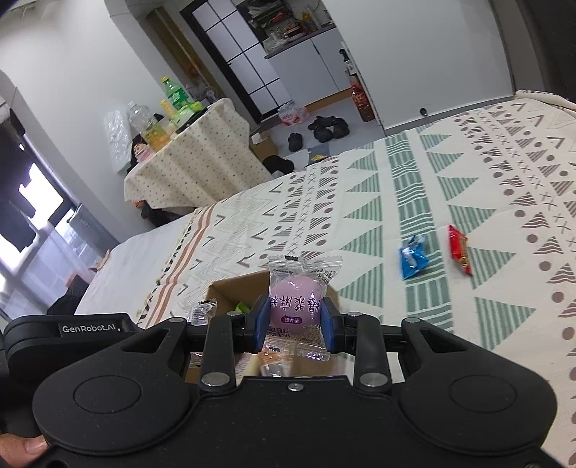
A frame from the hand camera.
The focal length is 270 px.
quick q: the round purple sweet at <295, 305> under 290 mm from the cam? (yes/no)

yes

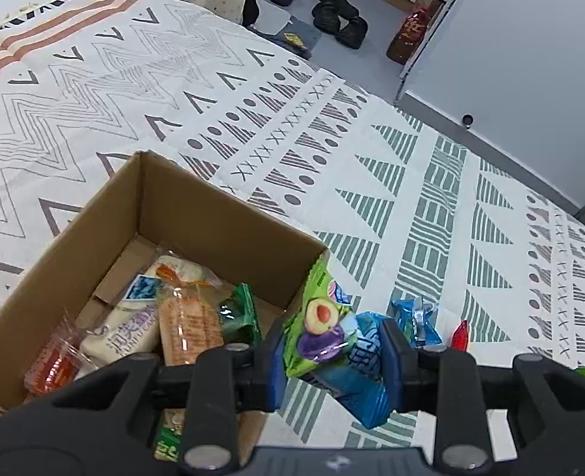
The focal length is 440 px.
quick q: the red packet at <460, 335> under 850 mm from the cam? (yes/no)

yes

